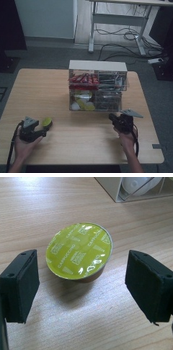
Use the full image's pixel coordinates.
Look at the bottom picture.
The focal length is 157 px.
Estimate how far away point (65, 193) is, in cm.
22.0
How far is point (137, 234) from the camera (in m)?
0.194
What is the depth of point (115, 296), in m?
0.143
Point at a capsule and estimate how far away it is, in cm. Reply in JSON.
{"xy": [78, 250], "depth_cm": 11.9}
